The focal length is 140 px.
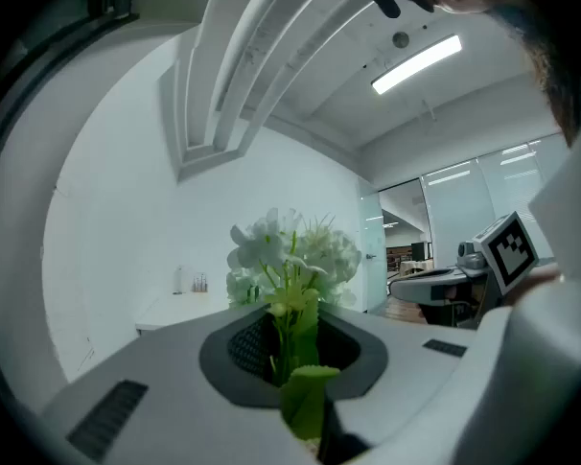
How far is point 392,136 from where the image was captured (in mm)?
2548

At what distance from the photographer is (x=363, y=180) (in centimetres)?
255.5

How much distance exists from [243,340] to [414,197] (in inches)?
191.65

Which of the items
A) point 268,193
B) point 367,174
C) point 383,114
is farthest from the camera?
point 367,174

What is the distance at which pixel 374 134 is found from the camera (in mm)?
2666

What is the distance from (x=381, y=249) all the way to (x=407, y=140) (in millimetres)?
2490

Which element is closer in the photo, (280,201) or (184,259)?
(184,259)

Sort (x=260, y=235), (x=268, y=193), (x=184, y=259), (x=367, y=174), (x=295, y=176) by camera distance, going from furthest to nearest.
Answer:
(x=367, y=174)
(x=295, y=176)
(x=268, y=193)
(x=184, y=259)
(x=260, y=235)

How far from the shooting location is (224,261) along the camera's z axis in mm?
1082

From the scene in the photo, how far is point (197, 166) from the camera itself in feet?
3.420

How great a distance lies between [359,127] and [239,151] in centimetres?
274.5

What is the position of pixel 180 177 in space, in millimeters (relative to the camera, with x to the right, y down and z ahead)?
(-885, -443, 961)

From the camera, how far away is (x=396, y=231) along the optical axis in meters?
4.452

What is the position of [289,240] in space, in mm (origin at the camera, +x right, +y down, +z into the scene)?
(-1, 6, 111)

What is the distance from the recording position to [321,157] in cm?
195.3

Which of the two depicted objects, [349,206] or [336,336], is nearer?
[336,336]

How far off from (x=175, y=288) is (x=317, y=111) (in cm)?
325.6

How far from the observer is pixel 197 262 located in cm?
96.9

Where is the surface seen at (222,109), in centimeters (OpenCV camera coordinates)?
(-48.4, -88.5, 79.6)

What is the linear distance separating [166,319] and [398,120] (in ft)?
14.985

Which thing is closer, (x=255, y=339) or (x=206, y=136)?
(x=255, y=339)

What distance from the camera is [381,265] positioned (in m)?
2.397

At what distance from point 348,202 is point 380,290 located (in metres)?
1.693
